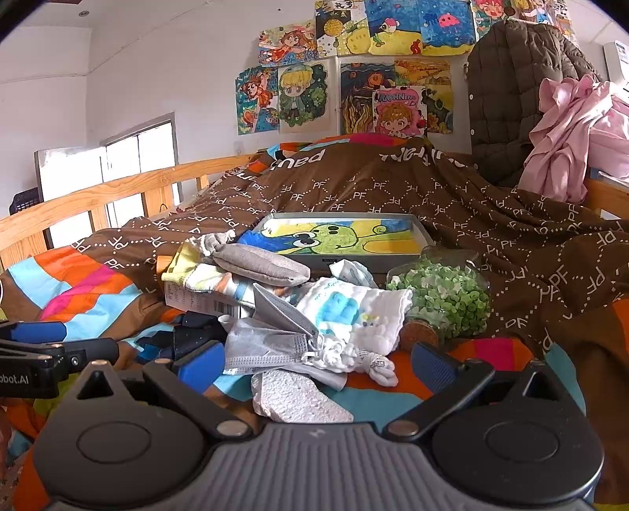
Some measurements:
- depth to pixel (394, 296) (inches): 12.1
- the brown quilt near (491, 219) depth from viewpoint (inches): 20.6
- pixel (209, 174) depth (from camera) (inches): 38.4
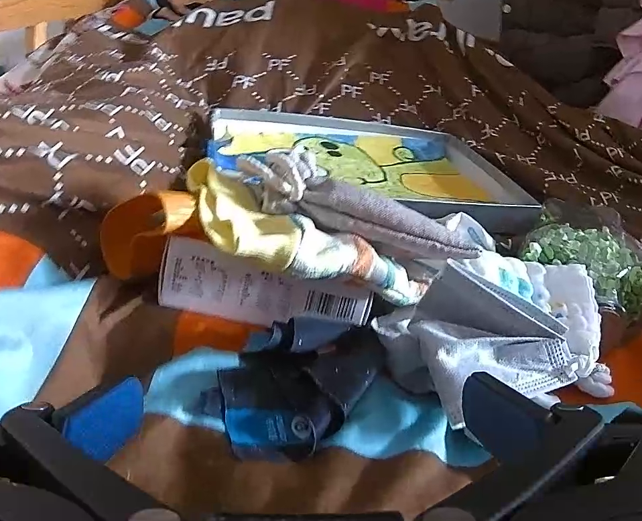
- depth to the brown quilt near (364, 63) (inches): 30.9
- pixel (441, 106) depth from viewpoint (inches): 30.3
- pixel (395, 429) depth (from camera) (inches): 9.5
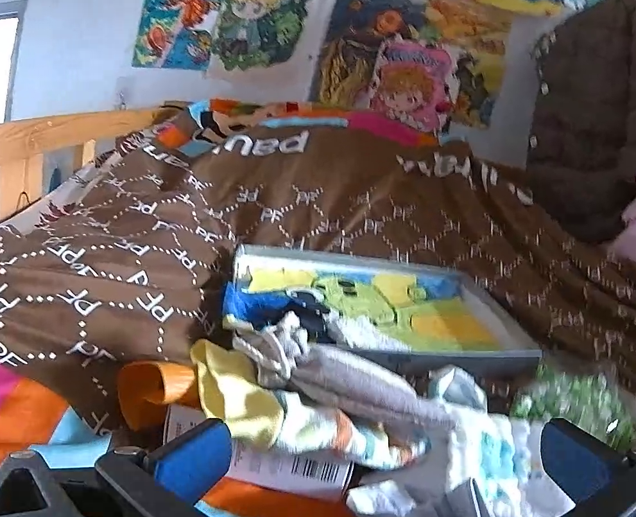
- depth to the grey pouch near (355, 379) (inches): 11.8
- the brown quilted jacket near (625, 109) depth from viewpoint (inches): 32.9
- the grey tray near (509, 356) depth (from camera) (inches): 18.9
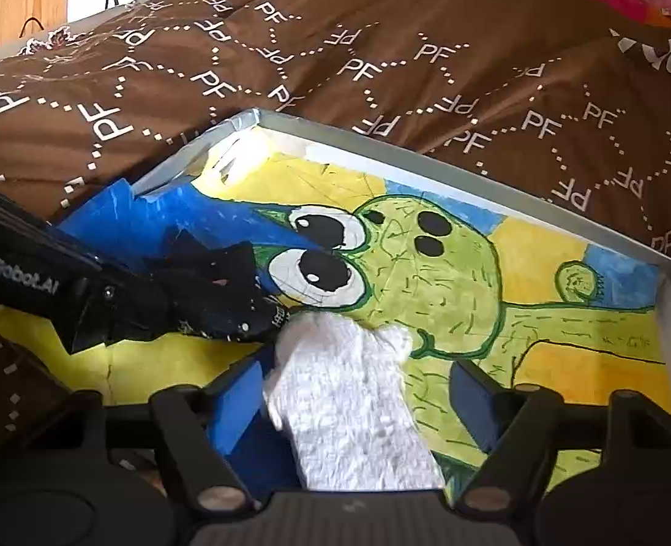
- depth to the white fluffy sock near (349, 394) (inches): 7.1
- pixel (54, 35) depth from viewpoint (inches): 15.3
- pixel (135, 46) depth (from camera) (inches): 12.7
